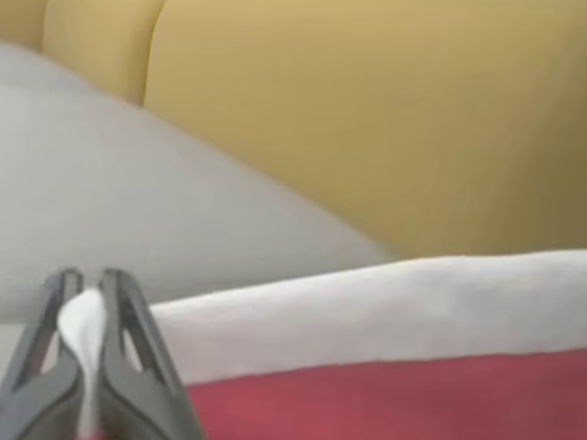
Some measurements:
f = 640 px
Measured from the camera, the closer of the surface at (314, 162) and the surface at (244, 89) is the surface at (314, 162).
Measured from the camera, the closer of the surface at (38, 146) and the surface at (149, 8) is the surface at (38, 146).
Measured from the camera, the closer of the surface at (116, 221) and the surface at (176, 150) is the surface at (116, 221).
